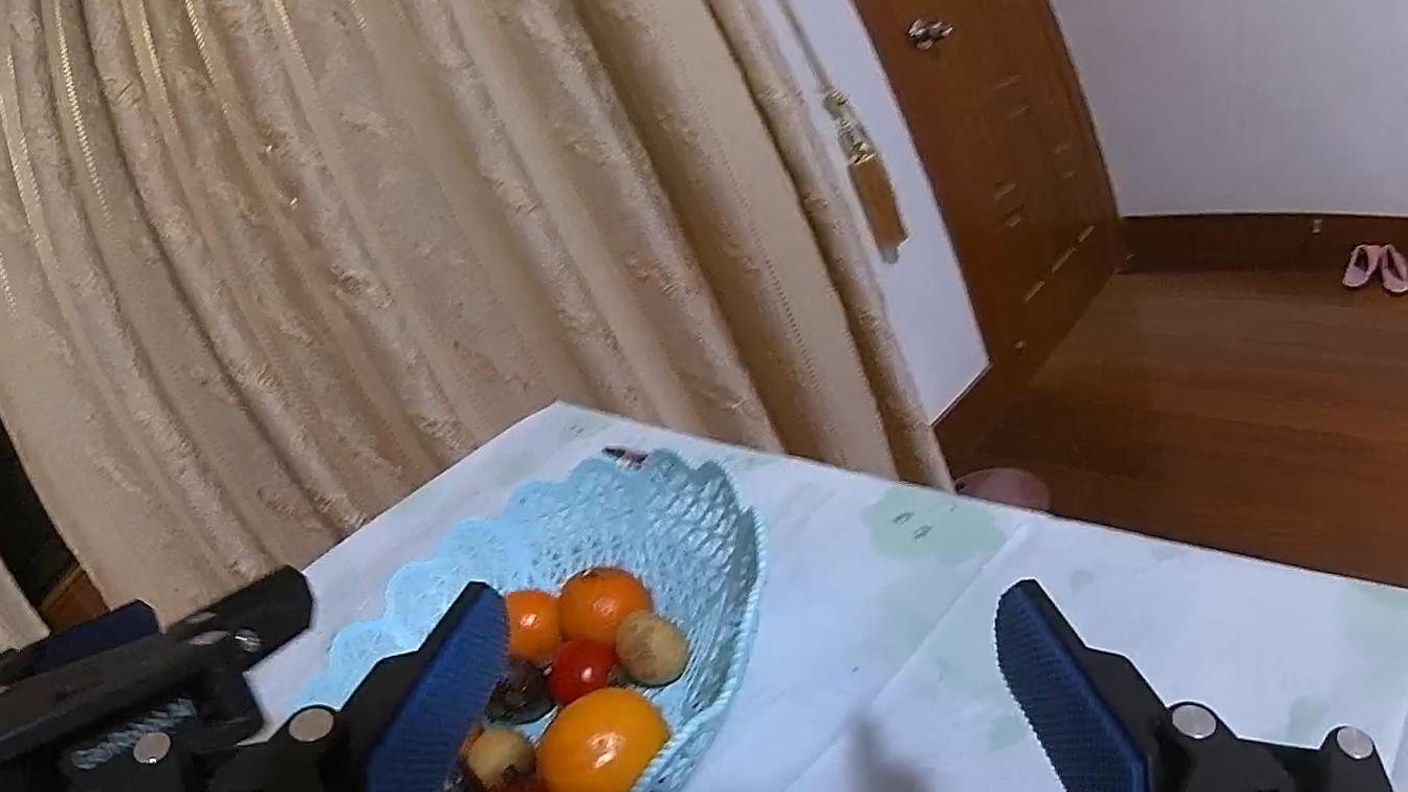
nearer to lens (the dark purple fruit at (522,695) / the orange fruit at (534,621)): The dark purple fruit.
